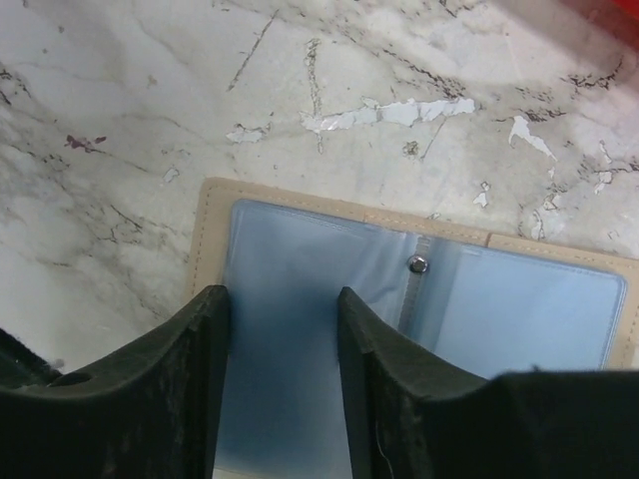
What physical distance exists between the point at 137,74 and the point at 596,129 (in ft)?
0.53

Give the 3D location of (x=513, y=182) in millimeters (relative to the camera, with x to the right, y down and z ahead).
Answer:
(68, -20, 156)

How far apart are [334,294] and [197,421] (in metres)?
0.07

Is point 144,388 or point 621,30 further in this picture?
point 621,30

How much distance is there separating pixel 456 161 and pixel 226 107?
0.272 feet

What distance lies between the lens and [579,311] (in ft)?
0.53

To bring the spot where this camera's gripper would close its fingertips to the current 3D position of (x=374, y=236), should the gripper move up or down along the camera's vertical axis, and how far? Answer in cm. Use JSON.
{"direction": "up", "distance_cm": 2.1}

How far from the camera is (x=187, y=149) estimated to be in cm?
15.1

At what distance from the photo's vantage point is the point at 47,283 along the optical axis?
0.508ft

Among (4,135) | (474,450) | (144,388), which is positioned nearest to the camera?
(474,450)

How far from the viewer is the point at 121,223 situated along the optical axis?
0.502ft

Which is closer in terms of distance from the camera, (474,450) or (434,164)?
(474,450)

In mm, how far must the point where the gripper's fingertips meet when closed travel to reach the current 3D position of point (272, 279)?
10

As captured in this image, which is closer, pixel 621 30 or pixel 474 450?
pixel 474 450

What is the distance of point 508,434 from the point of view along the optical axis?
0.03 m

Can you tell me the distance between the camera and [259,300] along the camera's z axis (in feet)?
0.52

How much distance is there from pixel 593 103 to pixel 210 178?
136mm

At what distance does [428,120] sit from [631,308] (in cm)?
10.1

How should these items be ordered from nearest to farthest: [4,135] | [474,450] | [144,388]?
[474,450] < [144,388] < [4,135]

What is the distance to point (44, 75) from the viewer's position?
0.15 meters

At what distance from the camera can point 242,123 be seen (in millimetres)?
151

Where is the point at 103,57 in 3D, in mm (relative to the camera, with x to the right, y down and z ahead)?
(-76, -64, 147)

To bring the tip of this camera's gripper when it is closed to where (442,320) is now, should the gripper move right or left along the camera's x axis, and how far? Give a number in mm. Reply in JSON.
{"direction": "right", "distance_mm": 58}

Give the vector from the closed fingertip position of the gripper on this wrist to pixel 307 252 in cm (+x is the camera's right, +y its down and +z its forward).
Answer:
(0.8, -1.5, 0.7)

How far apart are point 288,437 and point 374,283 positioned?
0.07 meters

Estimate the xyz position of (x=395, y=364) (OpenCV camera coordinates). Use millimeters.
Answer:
(14, 23, 81)

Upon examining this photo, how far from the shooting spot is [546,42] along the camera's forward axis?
15.1cm
